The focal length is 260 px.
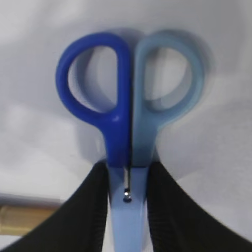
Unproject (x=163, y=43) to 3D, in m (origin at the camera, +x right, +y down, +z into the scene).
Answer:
(0.012, -0.028, 0.085)

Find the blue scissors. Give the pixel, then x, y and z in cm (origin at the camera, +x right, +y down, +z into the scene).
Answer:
[117,126], at (-0.3, 0.0, 9.7)

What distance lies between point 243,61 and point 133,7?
0.04 metres

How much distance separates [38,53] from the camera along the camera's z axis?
0.09 m

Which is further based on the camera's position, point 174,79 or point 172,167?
point 172,167

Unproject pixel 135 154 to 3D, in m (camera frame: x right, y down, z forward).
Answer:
(0.004, 0.011, 0.104)

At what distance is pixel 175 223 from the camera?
0.07 meters

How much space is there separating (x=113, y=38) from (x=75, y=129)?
43 millimetres

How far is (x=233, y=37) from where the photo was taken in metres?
0.09

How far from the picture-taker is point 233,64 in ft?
0.30

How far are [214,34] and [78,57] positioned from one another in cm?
4.7

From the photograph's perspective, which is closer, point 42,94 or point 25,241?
point 25,241

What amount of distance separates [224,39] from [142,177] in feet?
0.20

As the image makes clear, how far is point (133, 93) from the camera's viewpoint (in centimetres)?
9.3

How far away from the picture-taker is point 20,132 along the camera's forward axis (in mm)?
112

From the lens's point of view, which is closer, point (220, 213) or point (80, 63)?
point (80, 63)

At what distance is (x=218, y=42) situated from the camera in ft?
0.29

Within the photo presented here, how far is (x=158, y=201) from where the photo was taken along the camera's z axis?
9.3 cm
